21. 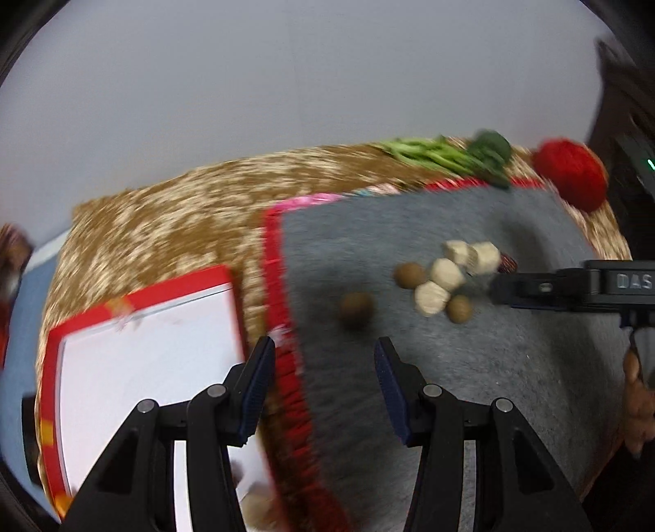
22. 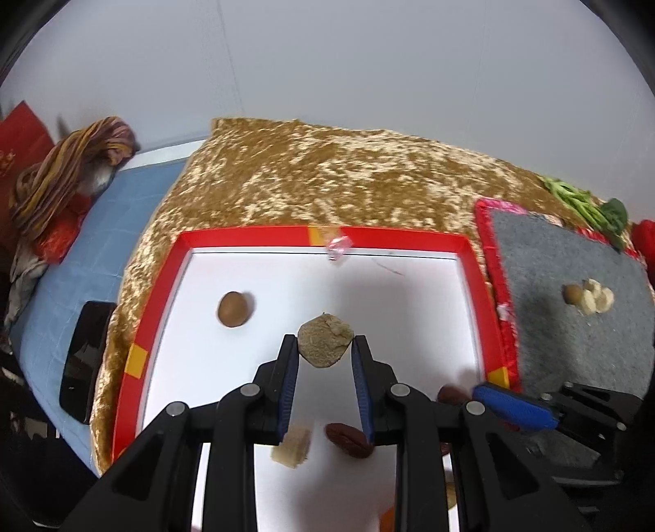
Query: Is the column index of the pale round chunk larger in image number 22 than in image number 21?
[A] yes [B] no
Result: [B] no
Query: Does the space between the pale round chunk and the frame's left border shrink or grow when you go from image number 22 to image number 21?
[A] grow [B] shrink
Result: [A] grow
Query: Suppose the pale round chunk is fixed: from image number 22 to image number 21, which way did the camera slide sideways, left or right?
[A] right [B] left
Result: [B] left
